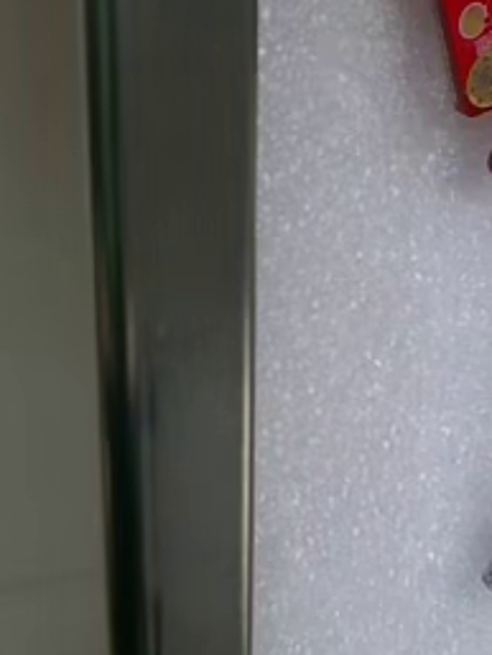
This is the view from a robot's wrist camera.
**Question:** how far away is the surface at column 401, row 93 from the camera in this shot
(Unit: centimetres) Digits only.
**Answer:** 13.9

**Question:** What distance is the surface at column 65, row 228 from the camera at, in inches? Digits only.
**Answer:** 4.7

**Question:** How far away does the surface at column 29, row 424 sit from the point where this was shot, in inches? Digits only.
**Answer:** 5.0

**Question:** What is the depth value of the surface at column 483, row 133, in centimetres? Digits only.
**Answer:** 14.9

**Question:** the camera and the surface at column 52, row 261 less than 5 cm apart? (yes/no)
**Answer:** no

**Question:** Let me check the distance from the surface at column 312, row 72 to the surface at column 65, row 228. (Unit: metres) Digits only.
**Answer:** 0.039

